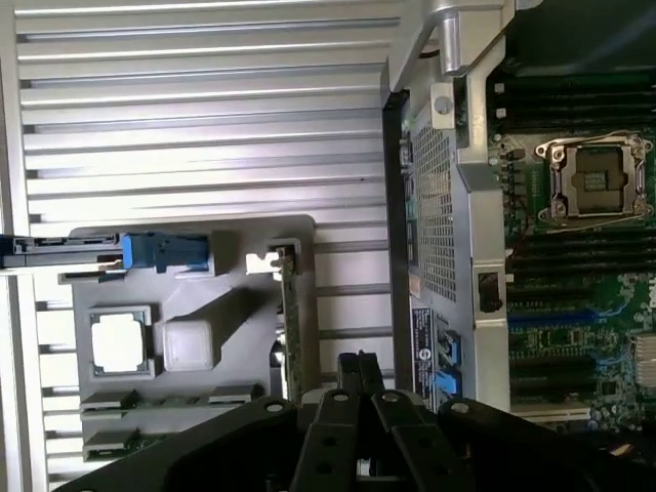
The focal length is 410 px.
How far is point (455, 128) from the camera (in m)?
0.210
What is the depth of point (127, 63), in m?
0.360
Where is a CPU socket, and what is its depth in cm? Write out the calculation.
Position in the image: (598, 171)
Edge pixels: (550, 181), (643, 173)
Apparent size = √((643 − 550)² + (181 − 173)²) = 93 px
Actual size ≈ 8.2 cm
Depth = focal length × actual size ÷ apparent size = 410 × 8.2 ÷ 93 = 36.2 cm
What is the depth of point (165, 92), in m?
0.361
